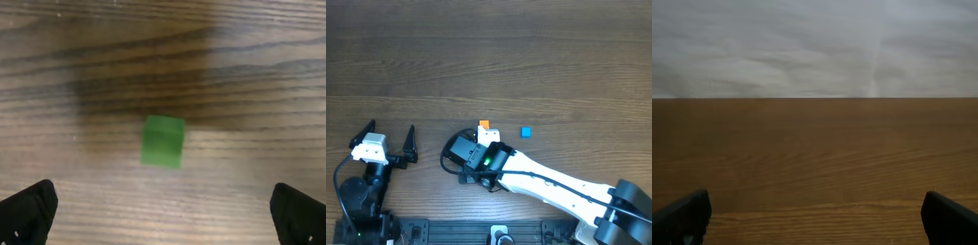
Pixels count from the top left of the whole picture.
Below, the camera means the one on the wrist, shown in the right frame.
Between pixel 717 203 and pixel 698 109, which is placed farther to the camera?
pixel 698 109

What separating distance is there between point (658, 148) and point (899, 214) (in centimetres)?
43.5

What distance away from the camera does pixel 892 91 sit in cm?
68.0

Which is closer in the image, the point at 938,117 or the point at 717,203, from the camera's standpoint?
the point at 717,203

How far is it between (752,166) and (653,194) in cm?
14.6

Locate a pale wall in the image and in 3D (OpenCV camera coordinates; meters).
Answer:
(818, 41), at (0.010, -0.214, 0.580)

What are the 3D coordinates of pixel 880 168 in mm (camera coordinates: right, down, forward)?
(117, 82, 393)

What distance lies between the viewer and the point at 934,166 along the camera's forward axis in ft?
1.321

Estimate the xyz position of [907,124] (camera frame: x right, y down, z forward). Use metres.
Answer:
(0.228, 0.004, 0.542)

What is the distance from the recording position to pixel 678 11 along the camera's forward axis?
510mm

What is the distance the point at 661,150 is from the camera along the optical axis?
1.334 ft

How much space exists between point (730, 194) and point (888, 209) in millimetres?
232

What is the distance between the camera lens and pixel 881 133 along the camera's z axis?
1.629 feet

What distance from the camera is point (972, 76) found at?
0.688 meters

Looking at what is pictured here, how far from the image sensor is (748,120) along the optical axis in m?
0.518

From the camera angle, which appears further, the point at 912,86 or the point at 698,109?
the point at 912,86

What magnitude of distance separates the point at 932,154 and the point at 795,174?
0.910 feet

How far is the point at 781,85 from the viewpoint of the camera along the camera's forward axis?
62.9 cm
